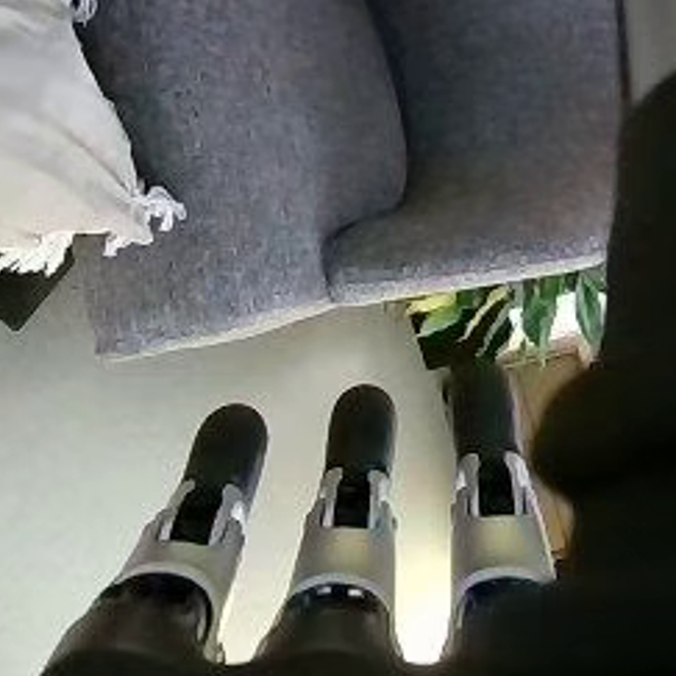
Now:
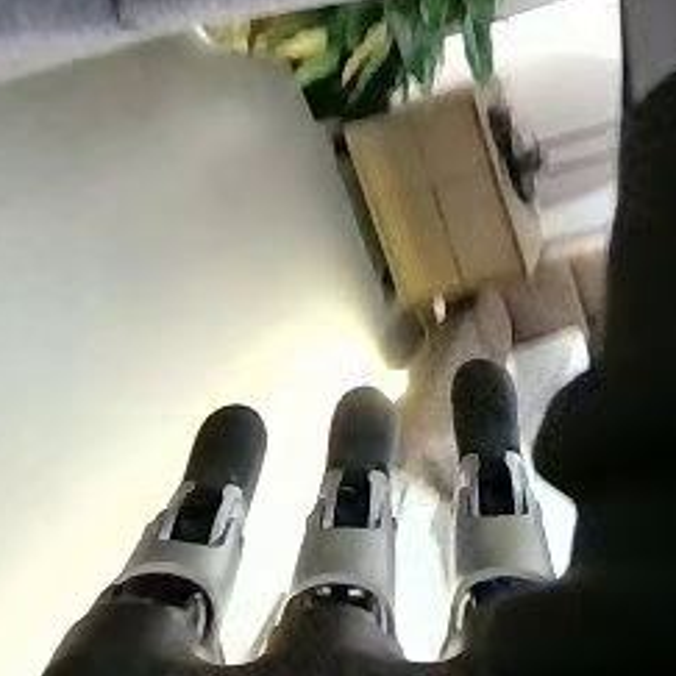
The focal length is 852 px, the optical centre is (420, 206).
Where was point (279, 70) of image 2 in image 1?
[400, 321]
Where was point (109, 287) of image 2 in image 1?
[255, 521]
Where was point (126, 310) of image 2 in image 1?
[267, 544]
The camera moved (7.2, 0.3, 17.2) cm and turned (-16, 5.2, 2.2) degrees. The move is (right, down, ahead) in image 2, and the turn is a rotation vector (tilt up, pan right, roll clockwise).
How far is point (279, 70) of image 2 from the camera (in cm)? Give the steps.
In image 1: (400, 321)
Lens distortion: small
Corrected for the turn = (400, 321) rotated by (16, -5.2, -2.2) degrees = (322, 84)
Parallax in x = 322 - 279 = 43 px
Pixels from centre = 322 - 420 = -98 px
Depth = (focal length × move right - pixels from centre × move ahead) / parallax = (852 × 7.2 - (-98) × 17.2) / 43 = (6134.4 - (-1685.6)) / 43 = 7820 / 43 = 181.9 cm
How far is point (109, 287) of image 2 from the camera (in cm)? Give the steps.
In image 1: (255, 521)
Lens distortion: small
Corrected for the turn = (255, 521) rotated by (16, -5.2, -2.2) degrees = (193, 281)
Parallax in x = 193 - 109 = 84 px
Pixels from centre = 193 - 420 = -227 px
Depth = (focal length × move right - pixels from centre × move ahead) / parallax = (852 × 7.2 - (-227) × 17.2) / 84 = (6134.4 - (-3904.4)) / 84 = 10038.8 / 84 = 119.5 cm
